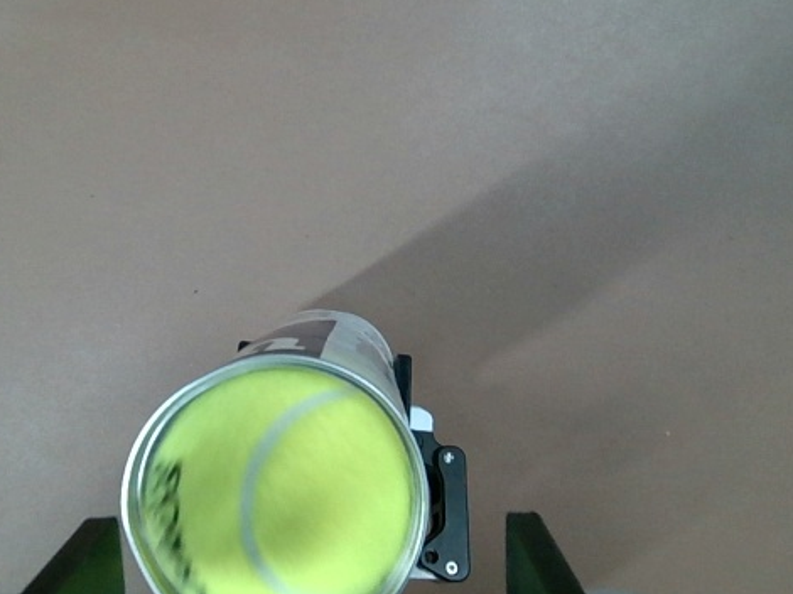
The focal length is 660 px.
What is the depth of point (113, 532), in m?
0.143
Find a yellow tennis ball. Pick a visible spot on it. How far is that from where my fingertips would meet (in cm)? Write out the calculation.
Where the fingertips would meet: at (315, 525), depth ≈ 16.4 cm
Yellow tennis ball: at (279, 507), depth ≈ 16.5 cm
Ahead = object depth − fingertip depth = 16.5 − 16.4 = 0.1 cm
Right of the fingertips ≈ -0.9 cm
Down from the fingertips ≈ -0.4 cm
Straight-line distance = √(ahead² + right² + down²) = √(0.1² + (-0.9)² + (-0.4)²) = 1.0 cm
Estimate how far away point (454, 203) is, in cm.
35.5
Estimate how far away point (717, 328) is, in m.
0.356
